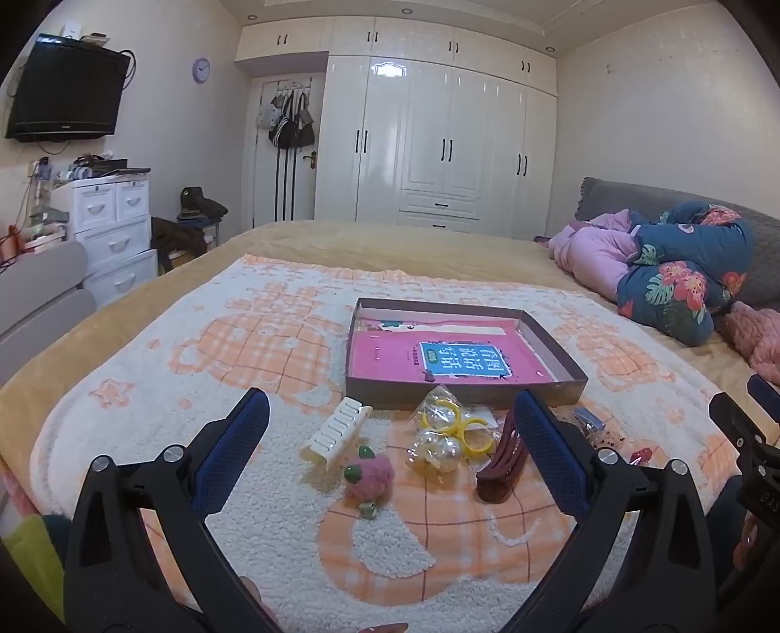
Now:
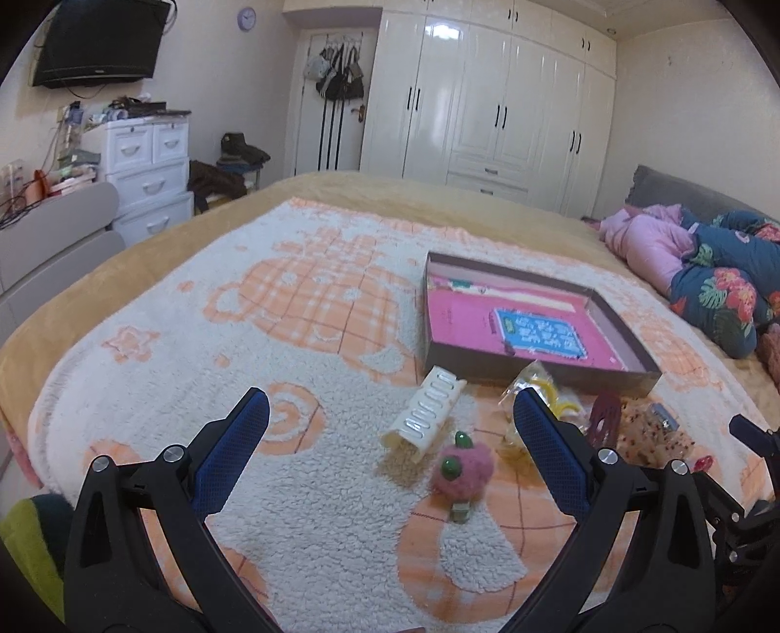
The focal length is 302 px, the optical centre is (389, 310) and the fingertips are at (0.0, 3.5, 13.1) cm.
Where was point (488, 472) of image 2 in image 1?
[386, 477]
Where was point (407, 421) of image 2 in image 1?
[318, 439]
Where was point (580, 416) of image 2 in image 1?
[488, 429]
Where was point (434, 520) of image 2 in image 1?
[347, 516]
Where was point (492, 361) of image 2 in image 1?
[410, 389]
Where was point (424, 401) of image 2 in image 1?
[333, 423]
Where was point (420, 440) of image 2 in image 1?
[327, 453]
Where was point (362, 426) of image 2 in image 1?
[292, 447]
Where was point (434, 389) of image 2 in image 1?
[342, 414]
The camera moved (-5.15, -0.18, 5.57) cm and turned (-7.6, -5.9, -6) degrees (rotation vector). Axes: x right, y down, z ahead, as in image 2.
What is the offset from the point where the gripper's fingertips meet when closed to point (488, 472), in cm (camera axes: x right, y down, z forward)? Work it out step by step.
In image 1: (386, 477)
Lens distortion: too large to triangulate
Estimated depth ~ 15.3 cm
Right of the camera ~ 5.9 cm
Down from the camera ~ 9.7 cm
From the fingertips = (right, down, depth) - fingertips = (5.9, 9.7, 15.3) - (0.0, 3.5, 13.1) = (5.9, 6.2, 2.2) cm
Between the fingers? no
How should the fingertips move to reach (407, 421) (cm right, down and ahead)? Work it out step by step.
In image 1: (318, 439)
Lens distortion: too large to triangulate
Estimated depth ~ 17.0 cm
Right of the camera ~ 1.1 cm
Down from the camera ~ 6.6 cm
From the fingertips = (right, down, depth) - fingertips = (1.1, 6.6, 17.0) - (0.0, 3.5, 13.1) = (1.1, 3.1, 3.9) cm
Between the fingers? no
